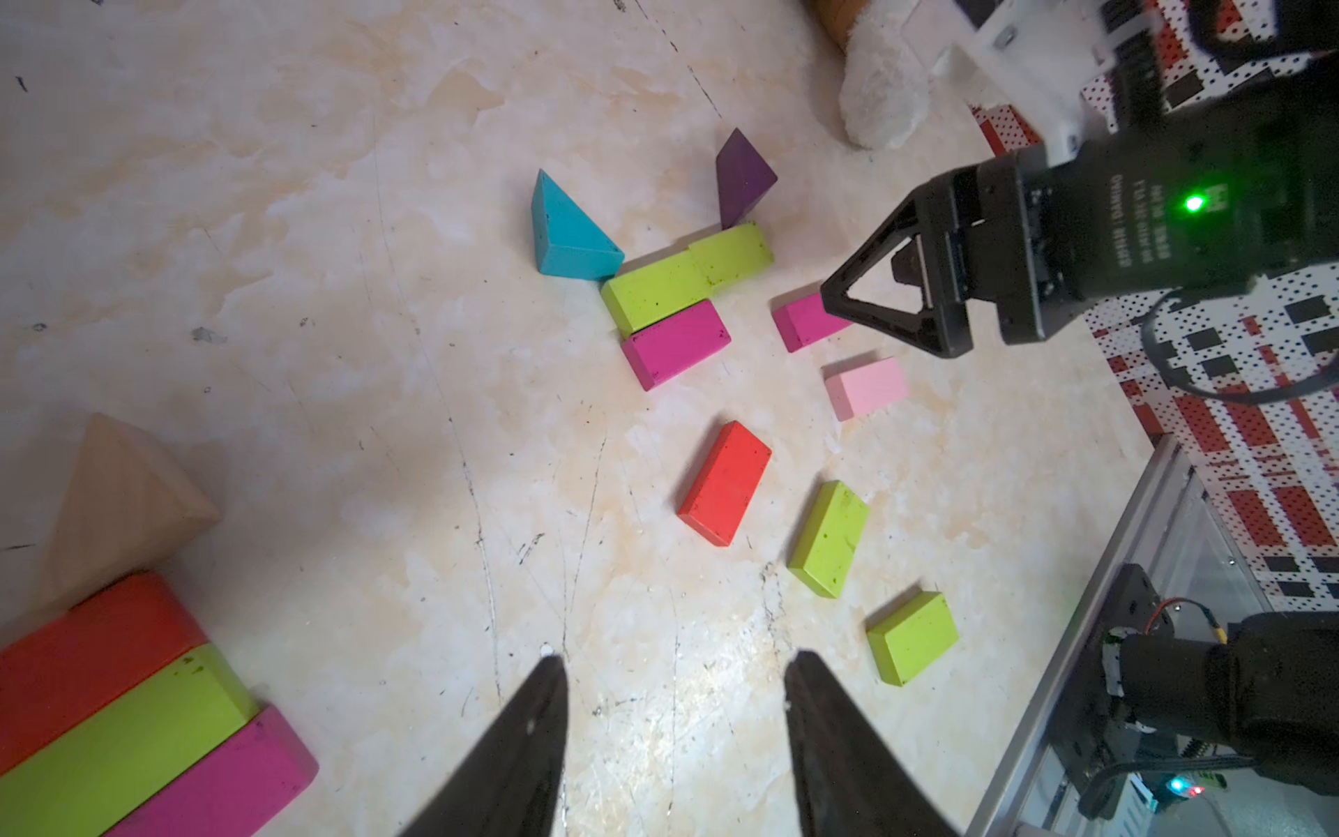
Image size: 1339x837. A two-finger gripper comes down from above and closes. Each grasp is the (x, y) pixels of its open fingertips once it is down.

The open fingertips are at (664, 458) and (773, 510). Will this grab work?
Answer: Yes

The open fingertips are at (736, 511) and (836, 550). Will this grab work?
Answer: No

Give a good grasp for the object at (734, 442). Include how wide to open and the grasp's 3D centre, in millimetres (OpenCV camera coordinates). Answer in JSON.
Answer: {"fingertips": [[685, 455], [755, 510]], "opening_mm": 53, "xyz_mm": [25, 37, 269]}

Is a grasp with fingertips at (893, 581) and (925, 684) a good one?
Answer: Yes

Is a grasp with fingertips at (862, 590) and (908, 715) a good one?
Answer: Yes

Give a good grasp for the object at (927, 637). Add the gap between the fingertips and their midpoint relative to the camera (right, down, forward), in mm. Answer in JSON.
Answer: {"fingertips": [[893, 591], [923, 677]], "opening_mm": 52, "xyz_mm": [147, 132, 300]}

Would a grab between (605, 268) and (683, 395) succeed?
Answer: No

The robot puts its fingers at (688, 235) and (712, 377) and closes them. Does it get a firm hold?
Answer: Yes

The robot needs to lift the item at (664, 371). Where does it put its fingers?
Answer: [[665, 242], [734, 363]]

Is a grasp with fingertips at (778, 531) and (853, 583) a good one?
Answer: Yes

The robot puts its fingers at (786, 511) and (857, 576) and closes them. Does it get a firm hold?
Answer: Yes

